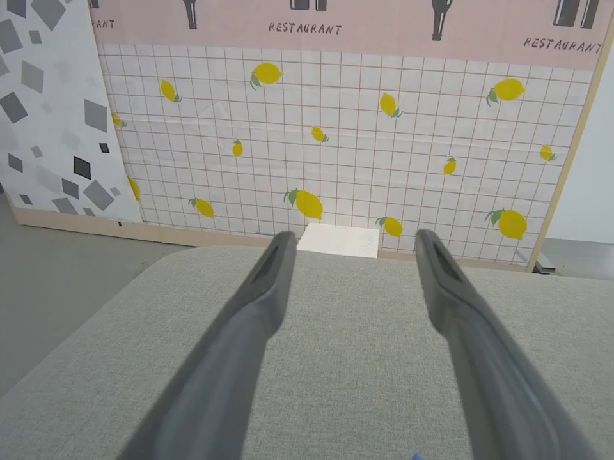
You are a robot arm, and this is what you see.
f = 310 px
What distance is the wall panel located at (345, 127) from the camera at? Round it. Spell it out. Thirty-two inches
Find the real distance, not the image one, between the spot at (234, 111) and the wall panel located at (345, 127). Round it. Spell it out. Twelve inches
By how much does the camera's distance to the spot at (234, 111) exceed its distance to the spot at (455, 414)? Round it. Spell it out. Twenty-five inches
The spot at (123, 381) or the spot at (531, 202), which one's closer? The spot at (123, 381)
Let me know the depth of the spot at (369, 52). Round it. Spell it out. Twenty-eight inches
